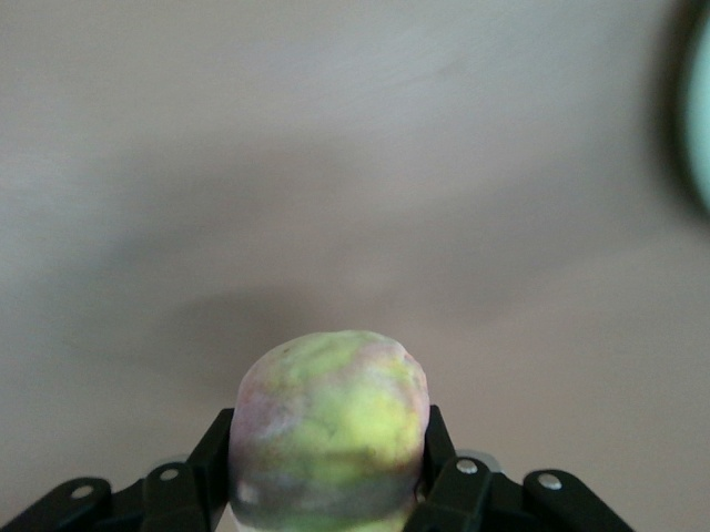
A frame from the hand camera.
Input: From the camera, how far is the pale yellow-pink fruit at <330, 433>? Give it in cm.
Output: 12.2 centimeters
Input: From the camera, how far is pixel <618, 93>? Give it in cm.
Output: 24.8 centimeters
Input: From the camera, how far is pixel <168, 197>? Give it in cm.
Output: 24.1 centimeters
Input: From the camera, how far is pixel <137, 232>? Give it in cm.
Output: 24.5 centimeters
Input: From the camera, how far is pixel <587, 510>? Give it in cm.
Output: 9.3 centimeters
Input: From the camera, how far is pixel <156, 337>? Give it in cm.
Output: 26.5 centimeters
